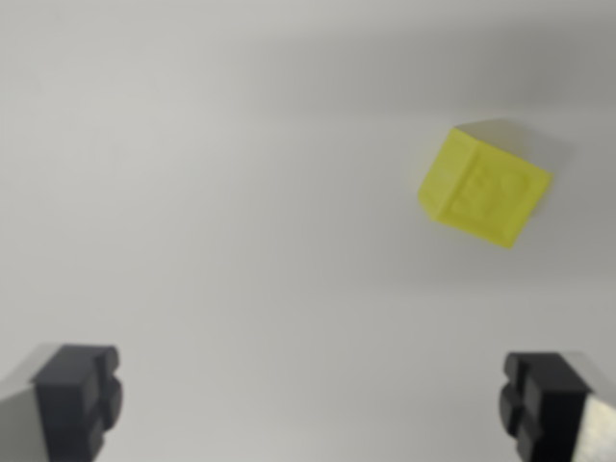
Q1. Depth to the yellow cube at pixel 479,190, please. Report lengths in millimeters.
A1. 299 millimetres

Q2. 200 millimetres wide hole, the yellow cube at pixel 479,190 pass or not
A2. yes

